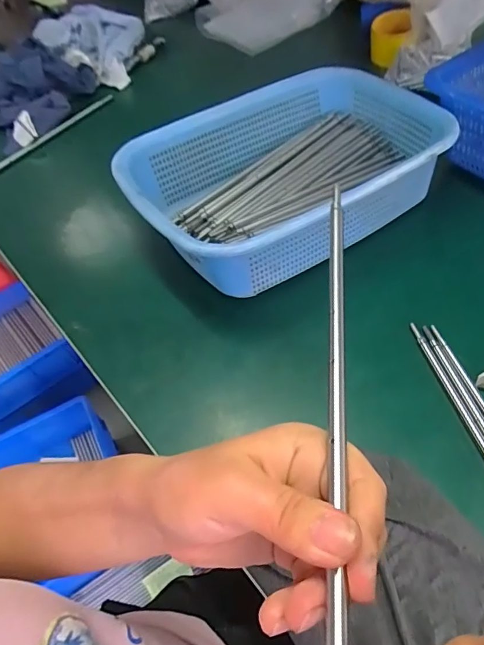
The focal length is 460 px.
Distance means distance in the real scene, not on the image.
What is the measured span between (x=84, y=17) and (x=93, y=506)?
34.67 inches

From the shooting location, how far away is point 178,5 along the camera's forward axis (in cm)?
92.0

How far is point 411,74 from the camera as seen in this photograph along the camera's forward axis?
696 millimetres

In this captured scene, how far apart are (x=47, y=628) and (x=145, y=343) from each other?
0.267 metres

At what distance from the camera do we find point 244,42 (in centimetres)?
92.0

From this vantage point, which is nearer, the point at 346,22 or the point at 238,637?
the point at 238,637

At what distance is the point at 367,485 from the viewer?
6.62 inches

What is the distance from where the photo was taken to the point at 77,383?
3.850 ft

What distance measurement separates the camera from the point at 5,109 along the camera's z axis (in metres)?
0.751

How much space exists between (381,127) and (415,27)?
0.295 metres

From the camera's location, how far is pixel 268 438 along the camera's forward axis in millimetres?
189

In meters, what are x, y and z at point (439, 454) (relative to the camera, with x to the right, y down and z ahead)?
(0.161, 0.107, 0.335)

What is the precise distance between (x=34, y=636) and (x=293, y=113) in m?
0.593

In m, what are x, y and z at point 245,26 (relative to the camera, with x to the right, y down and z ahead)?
(0.024, -0.537, 0.898)

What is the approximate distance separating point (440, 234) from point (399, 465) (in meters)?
0.302

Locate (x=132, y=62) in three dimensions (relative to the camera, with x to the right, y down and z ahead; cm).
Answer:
(-16.1, -42.1, 83.2)

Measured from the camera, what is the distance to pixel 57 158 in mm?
761

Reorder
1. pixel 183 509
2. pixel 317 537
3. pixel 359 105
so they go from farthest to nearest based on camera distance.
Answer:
pixel 359 105 → pixel 183 509 → pixel 317 537

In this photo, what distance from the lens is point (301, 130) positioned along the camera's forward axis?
61.2 centimetres

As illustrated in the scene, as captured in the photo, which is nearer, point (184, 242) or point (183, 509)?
point (183, 509)

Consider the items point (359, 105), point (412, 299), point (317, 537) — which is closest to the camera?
point (317, 537)

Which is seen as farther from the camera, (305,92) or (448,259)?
(305,92)

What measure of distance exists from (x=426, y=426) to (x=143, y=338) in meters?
0.278
